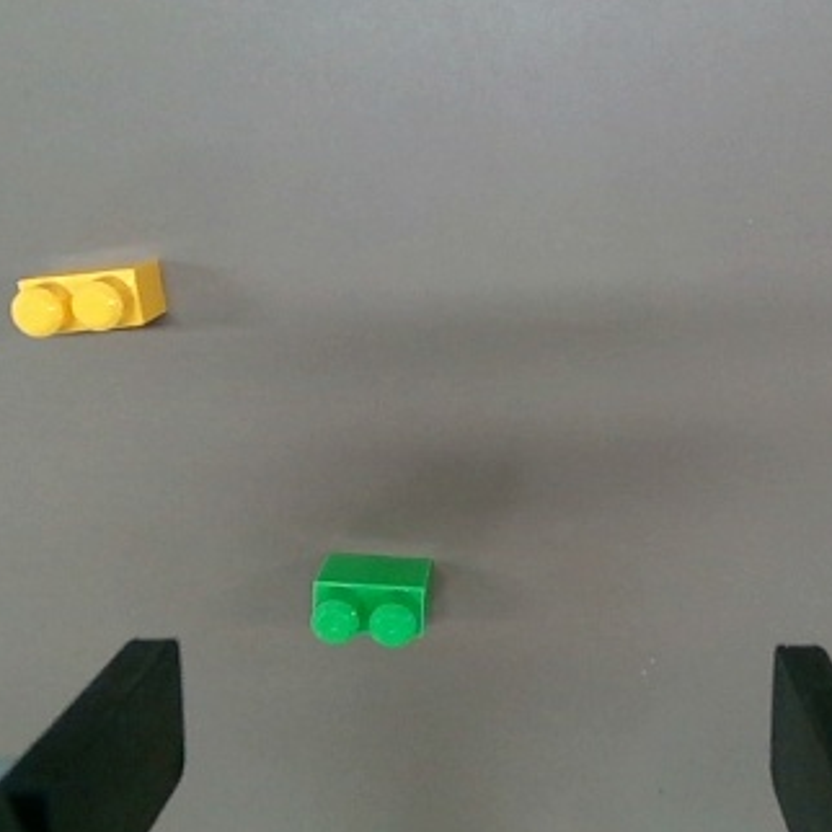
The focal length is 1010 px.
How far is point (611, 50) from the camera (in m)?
0.550
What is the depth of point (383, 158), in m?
0.558
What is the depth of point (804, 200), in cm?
56.7
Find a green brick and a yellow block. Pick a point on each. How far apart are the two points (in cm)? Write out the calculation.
Green brick: pixel (373, 598), depth ≈ 56.1 cm
Yellow block: pixel (104, 301), depth ≈ 51.6 cm
Gap in the image plane ≈ 21.3 cm
Depth gap = 56.1 − 51.6 = 4.5 cm
Straight-line distance = √(gap in the image plane² + depth gap²) = √(21.3² + 4.5²) = 21.8 cm
